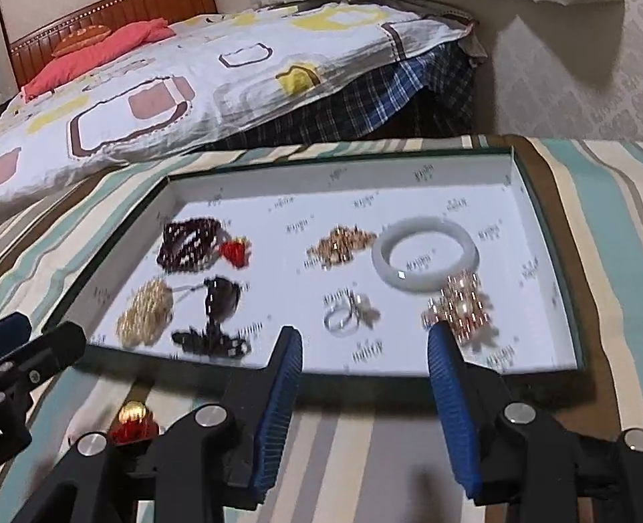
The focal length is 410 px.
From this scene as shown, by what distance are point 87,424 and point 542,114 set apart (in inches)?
38.42

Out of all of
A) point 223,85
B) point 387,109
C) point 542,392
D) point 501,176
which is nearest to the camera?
point 542,392

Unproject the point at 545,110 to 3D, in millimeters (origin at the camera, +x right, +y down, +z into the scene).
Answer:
(501, -341, 782)

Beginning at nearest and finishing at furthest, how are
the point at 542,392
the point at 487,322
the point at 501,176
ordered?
the point at 542,392 < the point at 487,322 < the point at 501,176

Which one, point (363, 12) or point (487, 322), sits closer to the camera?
point (487, 322)

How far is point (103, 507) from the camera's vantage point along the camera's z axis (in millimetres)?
56

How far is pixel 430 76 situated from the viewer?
76.9cm

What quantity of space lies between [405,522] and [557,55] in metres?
0.877

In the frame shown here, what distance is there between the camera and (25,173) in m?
0.582

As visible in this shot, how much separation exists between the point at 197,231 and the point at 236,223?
0.124ft

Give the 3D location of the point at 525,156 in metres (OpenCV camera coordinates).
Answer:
(0.192, -0.099, 0.344)

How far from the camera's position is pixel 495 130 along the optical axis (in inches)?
37.47

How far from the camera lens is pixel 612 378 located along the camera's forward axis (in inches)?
6.55

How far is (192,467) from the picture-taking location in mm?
65

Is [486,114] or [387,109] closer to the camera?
[387,109]

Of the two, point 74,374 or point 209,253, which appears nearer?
point 74,374

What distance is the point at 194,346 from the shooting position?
0.806 feet

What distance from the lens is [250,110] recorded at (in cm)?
70.4

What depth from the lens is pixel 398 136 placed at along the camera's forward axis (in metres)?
0.860

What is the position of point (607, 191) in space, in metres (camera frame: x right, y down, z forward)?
(0.233, -0.055, 0.273)

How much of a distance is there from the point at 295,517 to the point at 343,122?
0.780 metres

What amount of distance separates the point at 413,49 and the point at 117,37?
1796 millimetres

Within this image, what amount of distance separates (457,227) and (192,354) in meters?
0.197
